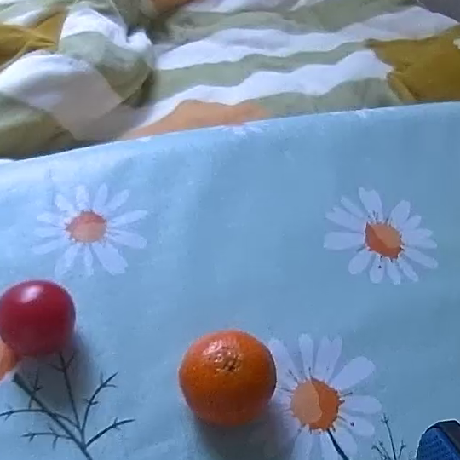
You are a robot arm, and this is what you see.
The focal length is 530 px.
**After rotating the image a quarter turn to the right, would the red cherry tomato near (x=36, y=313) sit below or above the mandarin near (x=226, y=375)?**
above

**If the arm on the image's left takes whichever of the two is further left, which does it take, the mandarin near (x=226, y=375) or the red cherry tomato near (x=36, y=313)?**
the red cherry tomato

